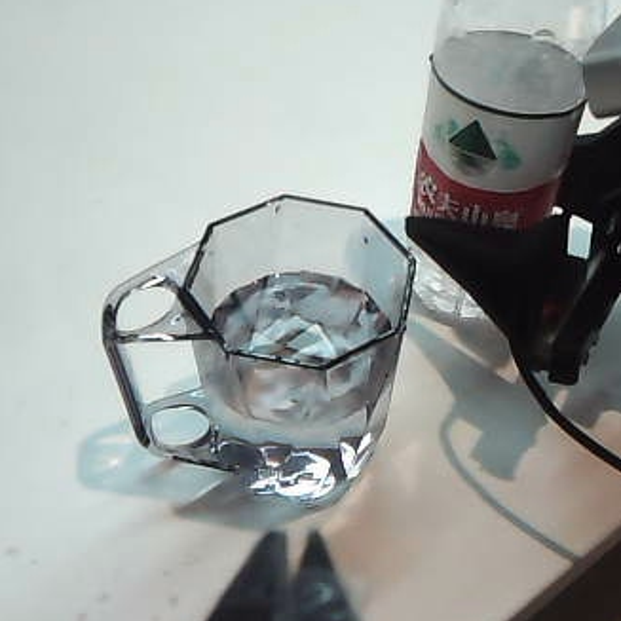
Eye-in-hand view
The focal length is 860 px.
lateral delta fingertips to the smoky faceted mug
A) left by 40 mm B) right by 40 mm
A)
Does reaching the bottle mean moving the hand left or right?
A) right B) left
A)
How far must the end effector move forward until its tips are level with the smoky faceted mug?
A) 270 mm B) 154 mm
B)
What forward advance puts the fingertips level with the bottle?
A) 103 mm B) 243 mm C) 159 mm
B)
